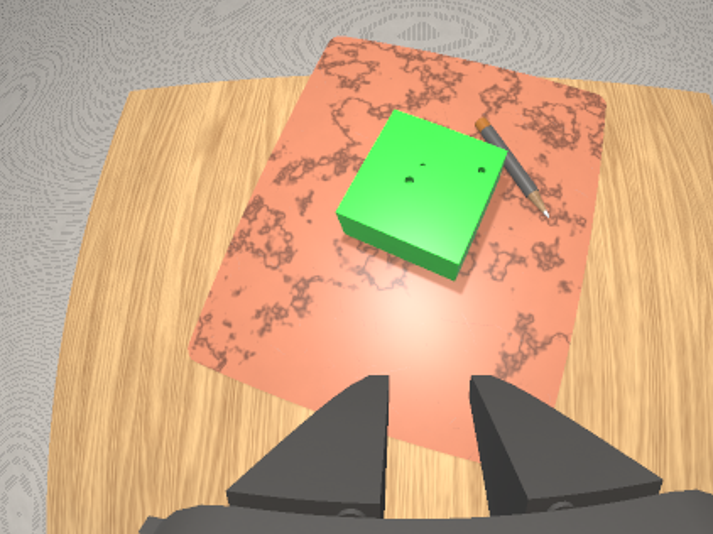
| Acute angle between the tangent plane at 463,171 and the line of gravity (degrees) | 90 |
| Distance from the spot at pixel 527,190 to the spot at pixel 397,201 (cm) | 15.2 |
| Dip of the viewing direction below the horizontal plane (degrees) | 71 |
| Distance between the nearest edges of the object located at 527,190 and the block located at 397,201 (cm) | 0.9 |
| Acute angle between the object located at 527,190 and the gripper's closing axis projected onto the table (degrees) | 62 |
